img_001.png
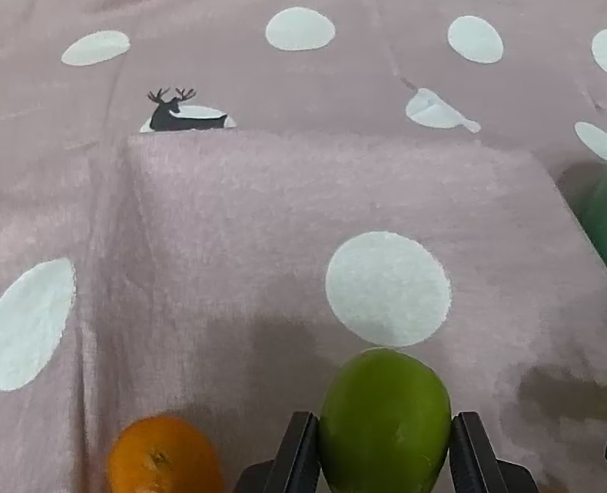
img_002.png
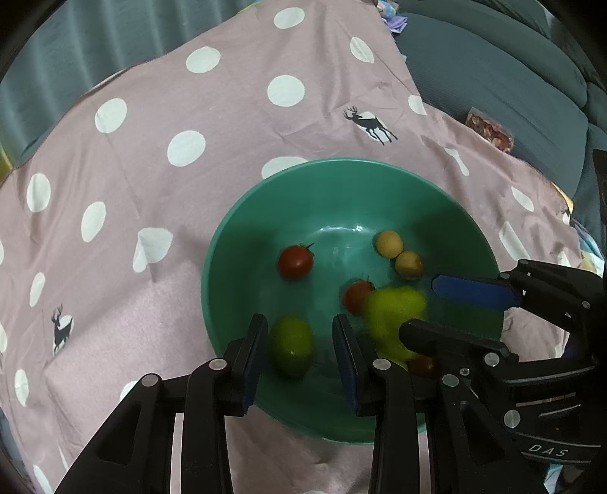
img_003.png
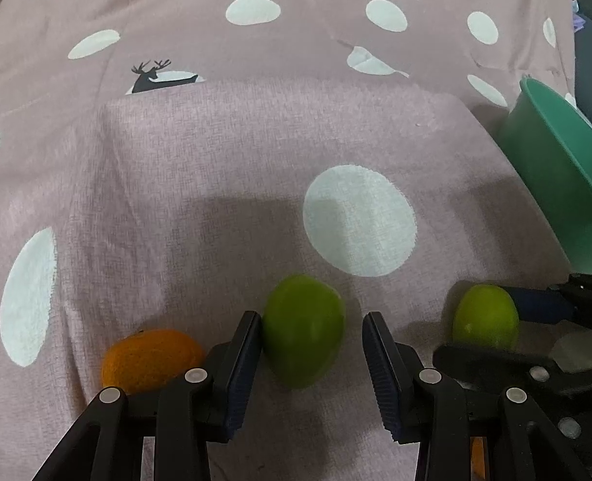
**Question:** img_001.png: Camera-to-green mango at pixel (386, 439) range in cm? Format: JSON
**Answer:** {"value_cm": 9.9}

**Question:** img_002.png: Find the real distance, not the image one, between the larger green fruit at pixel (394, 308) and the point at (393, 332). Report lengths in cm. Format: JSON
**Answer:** {"value_cm": 1.8}

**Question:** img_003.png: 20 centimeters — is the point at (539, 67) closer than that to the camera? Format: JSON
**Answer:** {"value": false}

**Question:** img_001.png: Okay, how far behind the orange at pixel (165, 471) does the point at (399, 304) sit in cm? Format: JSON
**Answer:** {"value_cm": 10.0}

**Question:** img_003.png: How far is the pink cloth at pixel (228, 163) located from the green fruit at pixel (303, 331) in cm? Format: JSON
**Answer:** {"value_cm": 10.8}

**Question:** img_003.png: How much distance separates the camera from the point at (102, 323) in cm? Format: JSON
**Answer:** {"value_cm": 10.5}

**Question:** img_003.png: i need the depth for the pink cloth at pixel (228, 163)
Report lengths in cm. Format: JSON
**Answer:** {"value_cm": 16.7}

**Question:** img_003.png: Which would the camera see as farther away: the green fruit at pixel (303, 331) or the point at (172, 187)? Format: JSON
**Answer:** {"value": "point at (172, 187)"}

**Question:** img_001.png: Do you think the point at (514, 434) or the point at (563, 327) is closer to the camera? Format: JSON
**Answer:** {"value": "point at (514, 434)"}

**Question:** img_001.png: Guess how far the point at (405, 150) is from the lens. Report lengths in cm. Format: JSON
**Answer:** {"value_cm": 29.9}

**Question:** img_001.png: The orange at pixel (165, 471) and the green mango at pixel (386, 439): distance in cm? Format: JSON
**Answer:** {"value_cm": 8.9}

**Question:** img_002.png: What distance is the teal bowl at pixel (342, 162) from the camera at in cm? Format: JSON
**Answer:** {"value_cm": 19.0}

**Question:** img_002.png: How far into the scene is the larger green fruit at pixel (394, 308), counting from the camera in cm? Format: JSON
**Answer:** {"value_cm": 15.9}

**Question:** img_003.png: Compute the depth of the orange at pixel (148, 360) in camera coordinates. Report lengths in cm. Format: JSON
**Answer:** {"value_cm": 9.1}

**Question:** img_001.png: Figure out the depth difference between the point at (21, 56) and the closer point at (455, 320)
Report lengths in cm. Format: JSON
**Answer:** {"value_cm": 14.7}

